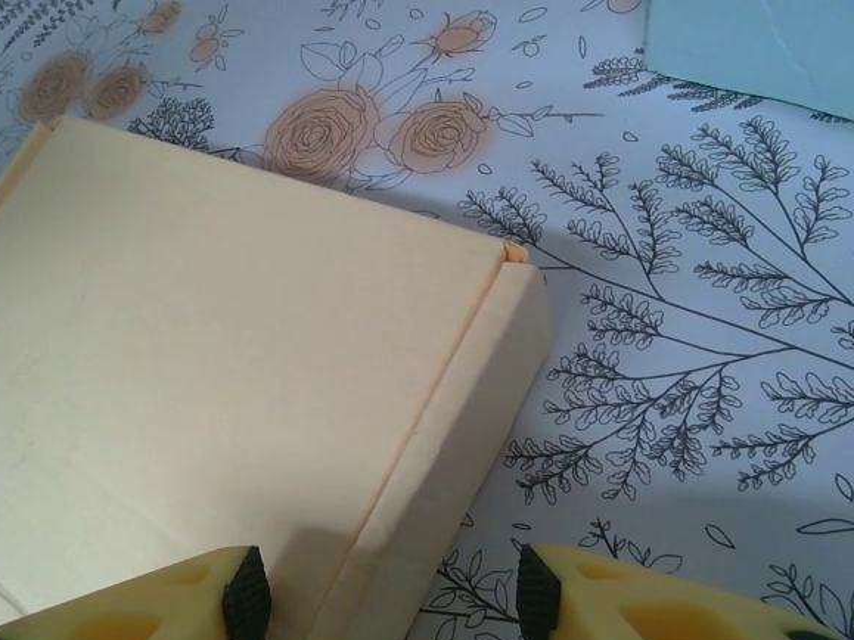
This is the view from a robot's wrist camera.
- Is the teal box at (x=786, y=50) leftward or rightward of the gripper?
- Right
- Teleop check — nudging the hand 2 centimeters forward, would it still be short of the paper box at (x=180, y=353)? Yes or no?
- Yes
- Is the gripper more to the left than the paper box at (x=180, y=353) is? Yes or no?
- No
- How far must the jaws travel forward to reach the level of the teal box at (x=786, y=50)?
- 7.1 centimeters
